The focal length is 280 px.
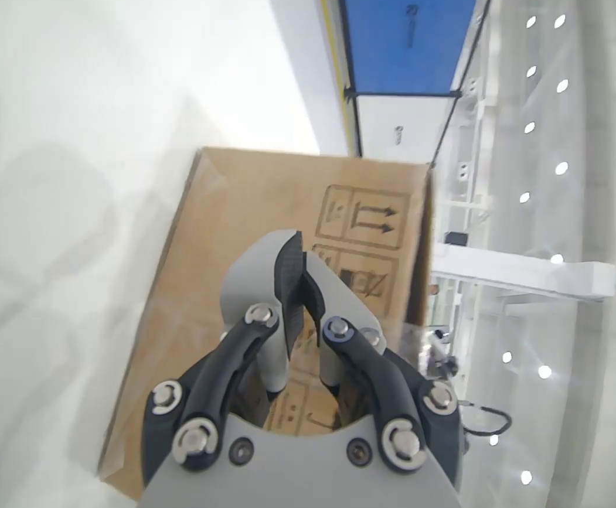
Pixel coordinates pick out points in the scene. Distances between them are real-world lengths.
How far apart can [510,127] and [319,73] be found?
5108mm

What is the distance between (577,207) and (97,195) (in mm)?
6100

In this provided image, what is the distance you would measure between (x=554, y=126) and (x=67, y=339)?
6.820 meters

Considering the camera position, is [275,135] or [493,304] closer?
[275,135]

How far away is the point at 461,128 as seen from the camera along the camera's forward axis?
5.453 meters

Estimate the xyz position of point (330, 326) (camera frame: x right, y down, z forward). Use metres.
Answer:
(0.007, 0.023, 0.087)

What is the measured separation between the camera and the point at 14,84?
10.0cm

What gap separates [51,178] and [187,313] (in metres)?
0.092

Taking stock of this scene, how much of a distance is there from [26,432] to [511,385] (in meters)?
6.706

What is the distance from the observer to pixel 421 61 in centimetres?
239.7

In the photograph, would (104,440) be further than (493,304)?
No

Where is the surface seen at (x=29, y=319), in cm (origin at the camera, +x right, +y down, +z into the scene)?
(-12.8, 3.0, 12.0)

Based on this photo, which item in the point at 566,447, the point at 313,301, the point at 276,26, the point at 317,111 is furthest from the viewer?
the point at 566,447

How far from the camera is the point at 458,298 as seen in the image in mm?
5938

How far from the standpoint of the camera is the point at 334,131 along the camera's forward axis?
9.376ft

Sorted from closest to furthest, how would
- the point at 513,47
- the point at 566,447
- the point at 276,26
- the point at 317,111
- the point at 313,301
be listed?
the point at 313,301
the point at 276,26
the point at 317,111
the point at 566,447
the point at 513,47

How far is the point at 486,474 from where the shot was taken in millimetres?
4580

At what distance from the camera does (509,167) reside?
17.739ft

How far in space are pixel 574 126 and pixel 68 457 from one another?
21.476 feet

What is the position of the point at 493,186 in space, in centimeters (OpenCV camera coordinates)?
(366.0, -132.9, 550.1)

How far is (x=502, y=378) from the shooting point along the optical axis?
5185 millimetres

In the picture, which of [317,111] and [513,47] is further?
[513,47]

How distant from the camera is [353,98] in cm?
300.5
